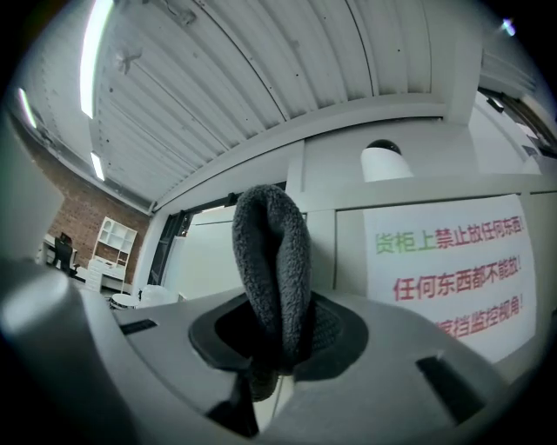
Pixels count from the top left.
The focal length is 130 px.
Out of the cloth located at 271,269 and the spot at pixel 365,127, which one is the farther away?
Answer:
spot at pixel 365,127
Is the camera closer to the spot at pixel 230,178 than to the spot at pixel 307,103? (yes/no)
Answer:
No
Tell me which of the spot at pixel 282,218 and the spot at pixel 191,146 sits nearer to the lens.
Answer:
spot at pixel 282,218
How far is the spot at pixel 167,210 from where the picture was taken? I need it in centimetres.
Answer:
278.2
